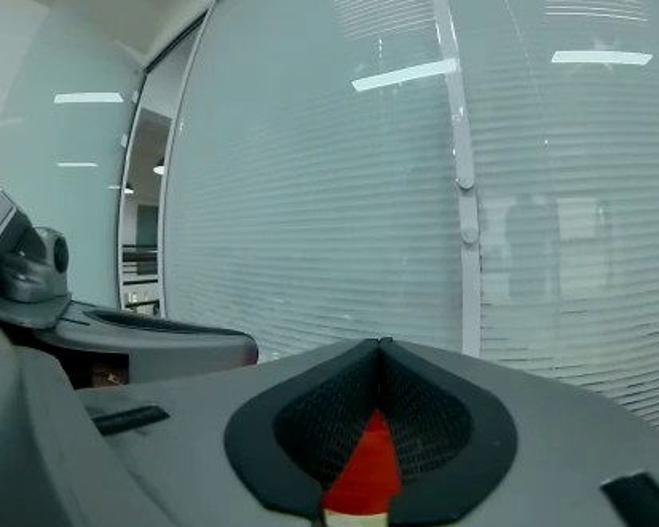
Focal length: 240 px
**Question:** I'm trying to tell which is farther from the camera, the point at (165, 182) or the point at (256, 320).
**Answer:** The point at (165, 182).

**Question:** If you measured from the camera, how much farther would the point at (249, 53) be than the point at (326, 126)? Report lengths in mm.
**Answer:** 139 mm.

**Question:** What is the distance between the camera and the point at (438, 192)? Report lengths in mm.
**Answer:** 388 mm.

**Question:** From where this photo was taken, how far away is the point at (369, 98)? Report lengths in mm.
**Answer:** 437 mm.

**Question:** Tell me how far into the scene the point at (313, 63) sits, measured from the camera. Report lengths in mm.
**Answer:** 505 mm.

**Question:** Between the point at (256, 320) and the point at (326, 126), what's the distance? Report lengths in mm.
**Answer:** 516 mm.

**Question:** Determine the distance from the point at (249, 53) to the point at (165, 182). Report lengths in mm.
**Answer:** 598 mm.

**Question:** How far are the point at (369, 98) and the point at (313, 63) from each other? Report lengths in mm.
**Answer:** 223 mm.

